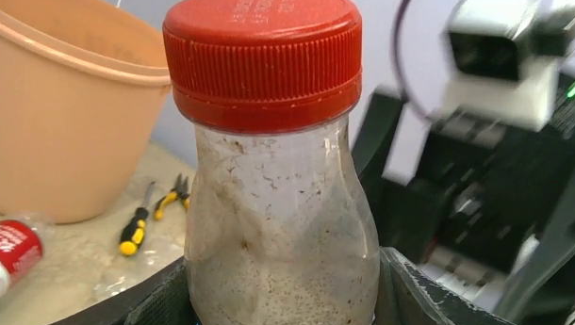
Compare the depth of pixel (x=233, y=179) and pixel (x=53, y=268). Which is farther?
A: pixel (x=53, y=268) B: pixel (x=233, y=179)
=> A: pixel (x=53, y=268)
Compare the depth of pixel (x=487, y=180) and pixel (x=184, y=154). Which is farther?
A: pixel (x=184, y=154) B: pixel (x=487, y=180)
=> A: pixel (x=184, y=154)
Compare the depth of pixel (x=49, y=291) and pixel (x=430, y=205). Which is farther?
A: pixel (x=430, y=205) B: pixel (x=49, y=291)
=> B: pixel (x=49, y=291)
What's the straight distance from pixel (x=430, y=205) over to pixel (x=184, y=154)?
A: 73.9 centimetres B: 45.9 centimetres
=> A: 73.9 centimetres
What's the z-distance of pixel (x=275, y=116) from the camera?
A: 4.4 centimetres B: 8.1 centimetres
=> B: 8.1 centimetres
